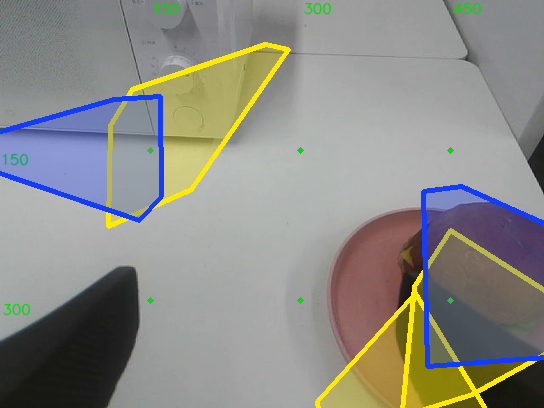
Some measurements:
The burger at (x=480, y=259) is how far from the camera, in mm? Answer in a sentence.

The depth is 300 mm.

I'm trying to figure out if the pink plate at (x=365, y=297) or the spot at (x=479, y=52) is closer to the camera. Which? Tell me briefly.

Should be the pink plate at (x=365, y=297).

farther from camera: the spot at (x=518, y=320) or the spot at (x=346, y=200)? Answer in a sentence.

The farther one is the spot at (x=346, y=200).

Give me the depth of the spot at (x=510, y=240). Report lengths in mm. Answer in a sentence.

Its depth is about 305 mm.

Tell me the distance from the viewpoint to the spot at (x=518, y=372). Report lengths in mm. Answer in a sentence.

It's roughly 73 mm from the lens.

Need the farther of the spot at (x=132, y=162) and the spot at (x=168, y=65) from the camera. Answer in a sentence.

I'd go with the spot at (x=132, y=162).

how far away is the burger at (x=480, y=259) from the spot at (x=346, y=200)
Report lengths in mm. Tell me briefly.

Roughly 190 mm in a straight line.

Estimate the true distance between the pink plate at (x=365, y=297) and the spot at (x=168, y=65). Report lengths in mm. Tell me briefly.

300 mm or so.

